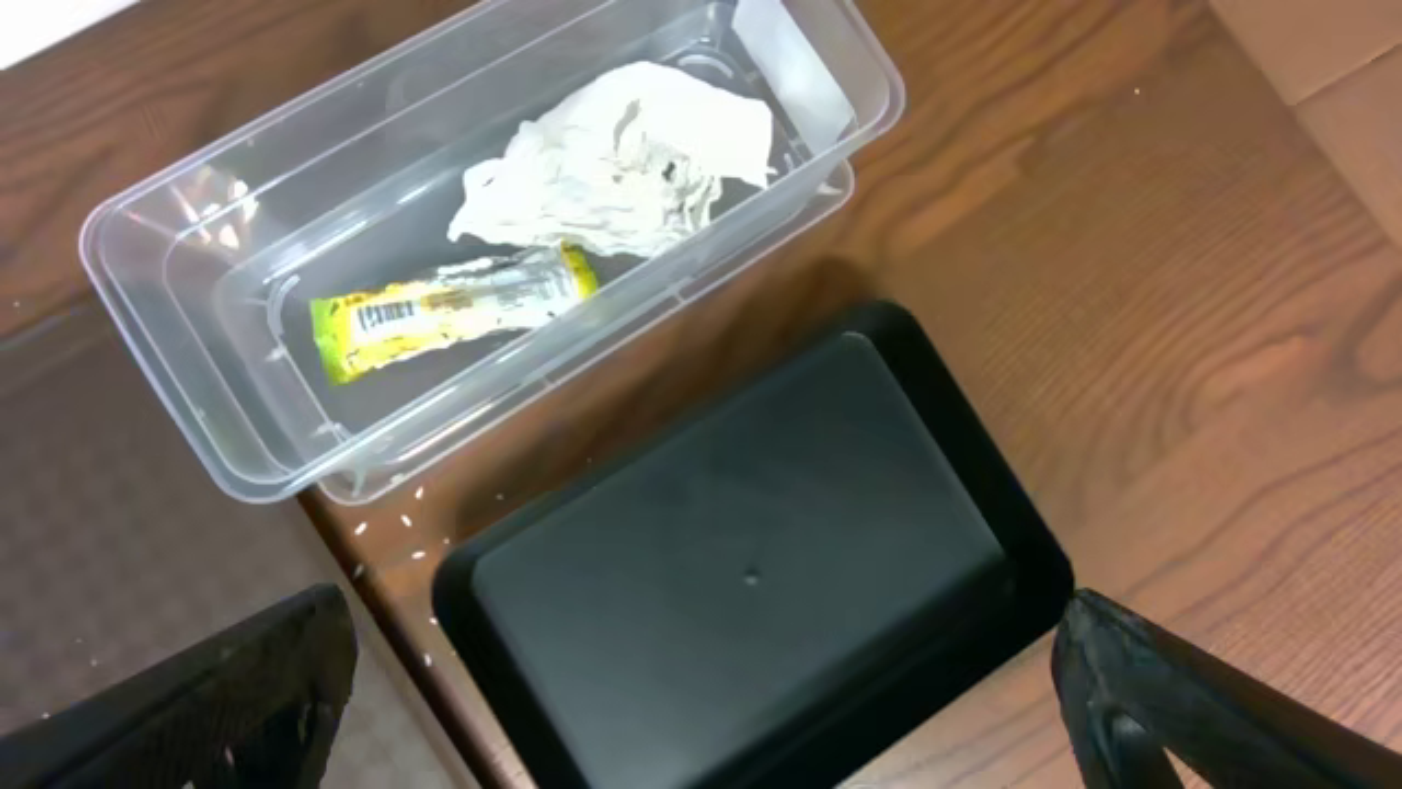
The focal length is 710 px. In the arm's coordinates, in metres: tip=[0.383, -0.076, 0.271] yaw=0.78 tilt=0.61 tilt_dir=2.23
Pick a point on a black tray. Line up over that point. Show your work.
Black tray: at (717, 616)
Spot straight below the gripper: (652, 550)
Offset right in the image ≈ 0.034 m
Offset up in the image ≈ -0.034 m
Image right, in the arm's axes = (cos(yaw), sin(yaw)) = (cos(0.78), sin(0.78)) = (0.711, 0.703)
Image up, in the arm's axes = (-sin(yaw), cos(yaw)) = (-0.703, 0.711)
Move = offset right × image right + offset up × image up = 0.034 × (0.711, 0.703) + (-0.034) × (-0.703, 0.711) = (0.048, 0.000) m
Goal = tip + move = (0.383, -0.076) + (0.048, 0.000) = (0.431, -0.076) m
Distance to move = √(0.048² + 0.000²) = 0.048 m
Lined up to begin with (within 0.02 m)? 0.048 ≥ 0.02, so no
